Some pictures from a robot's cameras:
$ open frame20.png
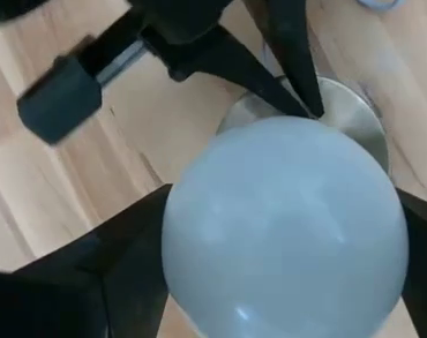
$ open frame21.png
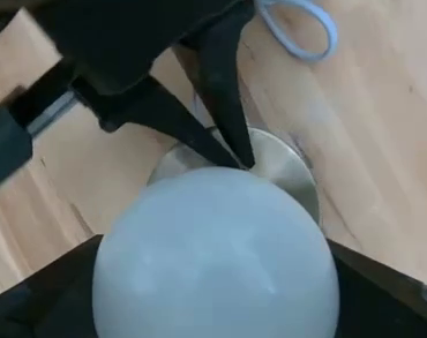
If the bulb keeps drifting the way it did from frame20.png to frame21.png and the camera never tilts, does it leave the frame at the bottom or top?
bottom
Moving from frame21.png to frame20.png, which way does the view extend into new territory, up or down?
down
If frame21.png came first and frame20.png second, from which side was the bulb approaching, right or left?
left
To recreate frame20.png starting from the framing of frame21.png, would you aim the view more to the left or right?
left
